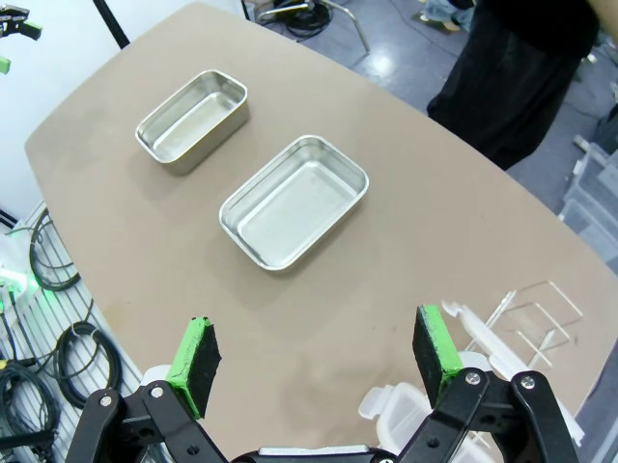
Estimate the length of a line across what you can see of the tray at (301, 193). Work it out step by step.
Real size: about 19.1 cm
Opposite edges: (242, 248), (342, 154)
Size in the image = sqrt((342 - 242)^2 + (248 - 154)^2) = 137 px
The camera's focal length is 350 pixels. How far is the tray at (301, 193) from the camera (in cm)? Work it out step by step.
Distance from the camera = focal length * real size / size in the image = 350 * 19.1 / 137 = 48.8 cm
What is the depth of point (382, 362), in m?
0.419
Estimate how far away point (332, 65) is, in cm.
60.6
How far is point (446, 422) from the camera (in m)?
0.073
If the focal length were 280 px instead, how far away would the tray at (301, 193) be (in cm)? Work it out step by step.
Distance from the camera = focal length * real size / size in the image = 280 * 19.1 / 137 = 39.0 cm
